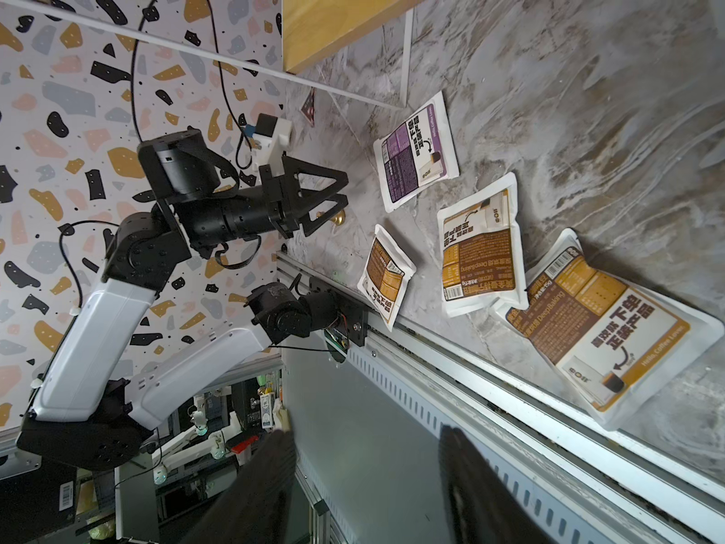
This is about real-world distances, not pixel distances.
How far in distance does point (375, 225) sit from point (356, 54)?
0.798 ft

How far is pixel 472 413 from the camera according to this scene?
34.6 cm

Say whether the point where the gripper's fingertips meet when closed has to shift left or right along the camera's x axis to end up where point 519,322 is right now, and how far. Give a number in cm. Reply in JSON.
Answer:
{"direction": "right", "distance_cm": 13.4}

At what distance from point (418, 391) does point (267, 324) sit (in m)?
0.241

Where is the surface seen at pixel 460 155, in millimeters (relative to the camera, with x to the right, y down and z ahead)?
(107, -119, 330)

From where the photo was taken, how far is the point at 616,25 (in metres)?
0.214

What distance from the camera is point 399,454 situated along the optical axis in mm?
465

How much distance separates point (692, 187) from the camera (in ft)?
0.628

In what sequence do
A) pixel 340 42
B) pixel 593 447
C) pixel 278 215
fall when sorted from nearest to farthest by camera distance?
pixel 340 42, pixel 593 447, pixel 278 215

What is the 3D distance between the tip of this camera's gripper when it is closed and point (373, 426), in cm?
46.3

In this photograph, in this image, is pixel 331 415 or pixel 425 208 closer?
pixel 425 208

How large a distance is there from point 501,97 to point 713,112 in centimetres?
14.8

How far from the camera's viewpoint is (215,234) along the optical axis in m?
0.377

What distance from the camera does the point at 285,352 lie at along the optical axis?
836mm

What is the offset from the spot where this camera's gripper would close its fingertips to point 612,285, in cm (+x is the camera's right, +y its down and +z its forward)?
(17.6, -4.1, 11.8)

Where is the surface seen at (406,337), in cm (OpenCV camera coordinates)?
(6.2, 8.7, 43.0)

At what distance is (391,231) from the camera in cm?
43.5

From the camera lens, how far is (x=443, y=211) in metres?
0.351

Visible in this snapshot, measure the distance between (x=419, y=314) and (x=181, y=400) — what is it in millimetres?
358

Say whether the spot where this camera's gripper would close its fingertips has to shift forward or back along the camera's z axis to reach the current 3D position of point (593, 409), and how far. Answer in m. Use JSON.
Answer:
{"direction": "forward", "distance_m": 0.127}

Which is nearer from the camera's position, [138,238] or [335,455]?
[138,238]

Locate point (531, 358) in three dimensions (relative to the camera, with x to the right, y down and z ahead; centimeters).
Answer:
(16.1, 7.7, 28.8)

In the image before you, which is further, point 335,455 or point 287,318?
point 335,455

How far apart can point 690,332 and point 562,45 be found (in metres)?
0.219

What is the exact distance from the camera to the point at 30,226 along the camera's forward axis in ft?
1.835

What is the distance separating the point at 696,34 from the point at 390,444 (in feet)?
1.697

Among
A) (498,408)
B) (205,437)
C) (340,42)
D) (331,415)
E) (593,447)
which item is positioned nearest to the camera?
(340,42)
